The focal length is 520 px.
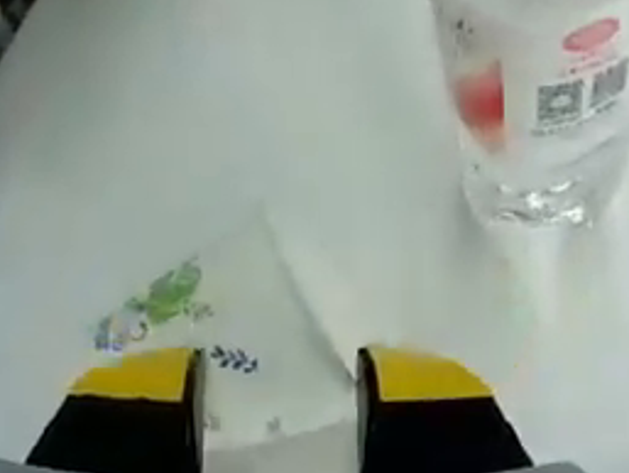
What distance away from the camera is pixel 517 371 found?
0.159 metres

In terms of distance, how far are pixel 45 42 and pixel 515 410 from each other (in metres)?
0.438

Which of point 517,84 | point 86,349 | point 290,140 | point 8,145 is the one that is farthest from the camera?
point 8,145

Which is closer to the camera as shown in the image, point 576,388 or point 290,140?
point 576,388

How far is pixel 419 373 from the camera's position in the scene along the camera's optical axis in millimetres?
105

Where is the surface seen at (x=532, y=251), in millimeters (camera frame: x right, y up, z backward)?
(79, -8, -178)

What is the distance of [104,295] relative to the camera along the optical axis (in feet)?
0.740

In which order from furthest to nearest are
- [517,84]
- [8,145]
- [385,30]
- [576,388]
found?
[8,145] → [385,30] → [576,388] → [517,84]

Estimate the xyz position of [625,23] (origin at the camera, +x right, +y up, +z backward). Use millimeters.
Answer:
(66, 39, -87)

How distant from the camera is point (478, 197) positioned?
0.169m

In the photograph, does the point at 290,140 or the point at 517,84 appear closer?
the point at 517,84

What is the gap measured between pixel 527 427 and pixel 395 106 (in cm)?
15.1

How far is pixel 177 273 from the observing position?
220mm

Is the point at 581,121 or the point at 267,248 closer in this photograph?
the point at 581,121

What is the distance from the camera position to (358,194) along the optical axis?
0.214m

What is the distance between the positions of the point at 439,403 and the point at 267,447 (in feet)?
0.310

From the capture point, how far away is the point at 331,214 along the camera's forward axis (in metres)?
0.213

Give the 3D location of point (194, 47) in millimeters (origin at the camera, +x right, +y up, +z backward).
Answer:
(-76, 118, -306)

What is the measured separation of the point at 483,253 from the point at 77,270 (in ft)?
0.607

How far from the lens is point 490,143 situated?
0.421ft

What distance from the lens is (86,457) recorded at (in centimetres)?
7.3

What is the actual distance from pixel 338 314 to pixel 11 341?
0.537 feet

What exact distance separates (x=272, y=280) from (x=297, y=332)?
0.083ft
